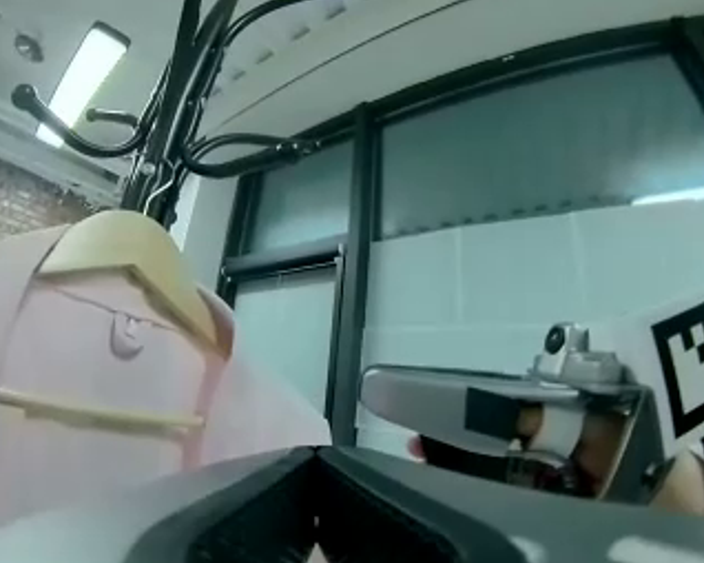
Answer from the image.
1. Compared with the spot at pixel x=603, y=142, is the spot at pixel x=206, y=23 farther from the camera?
no
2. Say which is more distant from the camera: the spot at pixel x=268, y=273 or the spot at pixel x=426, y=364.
the spot at pixel x=268, y=273
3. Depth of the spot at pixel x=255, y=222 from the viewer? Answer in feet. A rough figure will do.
approx. 7 feet
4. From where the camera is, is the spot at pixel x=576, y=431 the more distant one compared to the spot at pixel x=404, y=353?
no
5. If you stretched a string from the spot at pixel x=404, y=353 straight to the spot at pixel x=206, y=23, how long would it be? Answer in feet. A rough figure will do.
approx. 4 feet
